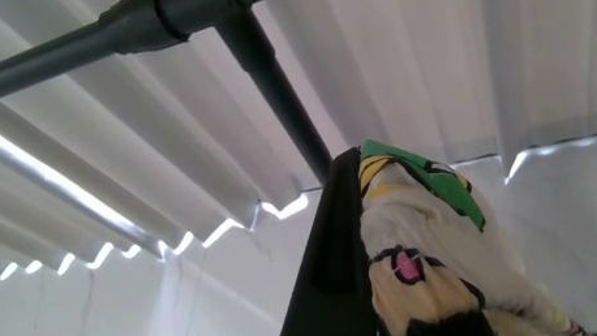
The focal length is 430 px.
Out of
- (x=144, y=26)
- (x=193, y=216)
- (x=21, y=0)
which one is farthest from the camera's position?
(x=193, y=216)

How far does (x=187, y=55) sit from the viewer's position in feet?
3.477

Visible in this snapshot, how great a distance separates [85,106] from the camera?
45.24 inches

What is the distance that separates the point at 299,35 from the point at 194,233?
3.087 ft

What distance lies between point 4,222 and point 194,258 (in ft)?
2.300

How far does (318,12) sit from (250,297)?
0.940m

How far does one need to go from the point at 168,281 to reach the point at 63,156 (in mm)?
593

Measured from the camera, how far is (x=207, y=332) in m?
1.406

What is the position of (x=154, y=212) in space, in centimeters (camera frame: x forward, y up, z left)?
(153.2, -16.0, 50.8)

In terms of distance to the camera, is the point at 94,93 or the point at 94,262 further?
the point at 94,262

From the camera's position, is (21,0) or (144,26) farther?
(21,0)

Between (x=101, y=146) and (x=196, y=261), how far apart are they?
1.853 ft

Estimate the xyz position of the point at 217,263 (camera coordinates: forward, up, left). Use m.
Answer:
(1.552, -0.348, 0.293)

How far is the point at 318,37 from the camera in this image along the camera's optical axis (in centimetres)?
96.8

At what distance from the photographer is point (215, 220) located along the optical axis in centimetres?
159.5

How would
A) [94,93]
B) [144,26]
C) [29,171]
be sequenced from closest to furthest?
[144,26]
[94,93]
[29,171]

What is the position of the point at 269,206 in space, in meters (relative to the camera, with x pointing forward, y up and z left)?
(1.577, -0.143, 0.107)

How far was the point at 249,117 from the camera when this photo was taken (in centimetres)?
125.4

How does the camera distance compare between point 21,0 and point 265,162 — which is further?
point 265,162

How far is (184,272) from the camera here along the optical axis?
1.589 metres

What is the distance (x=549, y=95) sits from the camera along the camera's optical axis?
3.770ft

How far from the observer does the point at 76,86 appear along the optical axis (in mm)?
1103

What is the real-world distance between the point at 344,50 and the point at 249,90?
291 mm
